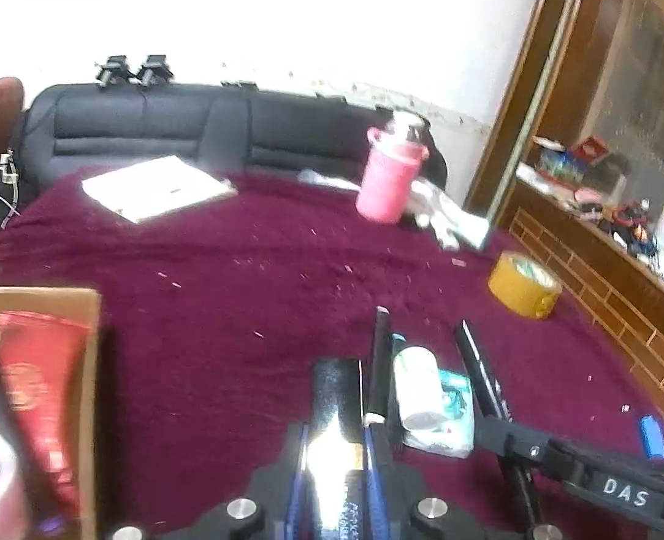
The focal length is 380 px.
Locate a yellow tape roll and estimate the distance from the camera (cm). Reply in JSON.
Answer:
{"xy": [525, 285], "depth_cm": 47.5}

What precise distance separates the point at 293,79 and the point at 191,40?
0.494 metres

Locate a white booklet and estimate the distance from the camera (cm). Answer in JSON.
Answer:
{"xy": [157, 187], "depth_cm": 51.7}

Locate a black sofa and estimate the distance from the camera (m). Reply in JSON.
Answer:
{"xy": [191, 126], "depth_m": 1.292}

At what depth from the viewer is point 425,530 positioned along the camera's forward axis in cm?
6.2

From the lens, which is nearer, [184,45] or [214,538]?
[214,538]

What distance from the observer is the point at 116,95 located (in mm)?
1181

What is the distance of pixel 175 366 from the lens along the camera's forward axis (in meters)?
0.257

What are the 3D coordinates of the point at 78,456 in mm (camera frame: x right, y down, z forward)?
(-141, 94, 152)

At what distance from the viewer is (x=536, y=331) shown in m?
0.455

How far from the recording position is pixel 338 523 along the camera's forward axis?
8.4 cm

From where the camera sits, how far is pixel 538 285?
46.7cm

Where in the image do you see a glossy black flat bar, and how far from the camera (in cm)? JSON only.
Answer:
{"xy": [336, 414], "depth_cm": 11.2}

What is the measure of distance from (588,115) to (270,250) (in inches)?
63.74

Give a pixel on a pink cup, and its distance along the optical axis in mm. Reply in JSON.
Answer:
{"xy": [390, 178], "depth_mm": 579}

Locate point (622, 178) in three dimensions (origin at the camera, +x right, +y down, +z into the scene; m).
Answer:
(1.088, -0.405, 1.094)

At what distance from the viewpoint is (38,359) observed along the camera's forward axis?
0.180 metres

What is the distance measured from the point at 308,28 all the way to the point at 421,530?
177.2cm

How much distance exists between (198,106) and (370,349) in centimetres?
130.9

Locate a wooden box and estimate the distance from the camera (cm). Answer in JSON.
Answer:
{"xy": [38, 389], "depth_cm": 16.2}

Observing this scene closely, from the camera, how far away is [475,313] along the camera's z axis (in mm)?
446

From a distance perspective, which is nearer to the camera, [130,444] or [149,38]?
[130,444]

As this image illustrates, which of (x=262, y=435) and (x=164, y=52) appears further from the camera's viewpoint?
(x=164, y=52)
